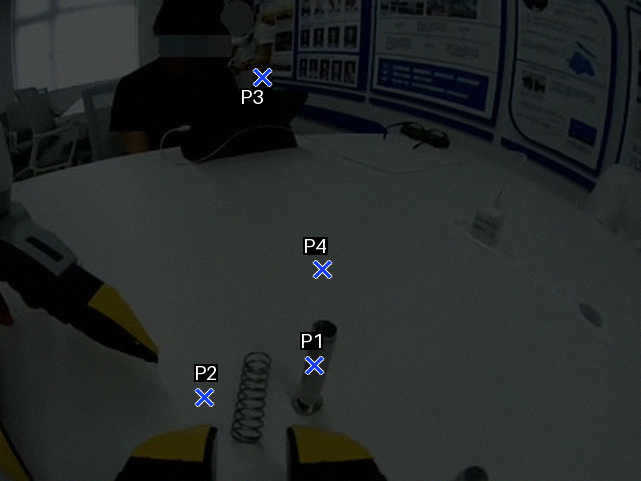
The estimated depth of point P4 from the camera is 11.2 inches.
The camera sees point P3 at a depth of 82.0 inches.
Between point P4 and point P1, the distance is 5.7 inches.
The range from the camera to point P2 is 6.1 inches.
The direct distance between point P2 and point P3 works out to 90.4 inches.
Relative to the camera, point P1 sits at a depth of 5.6 inches.
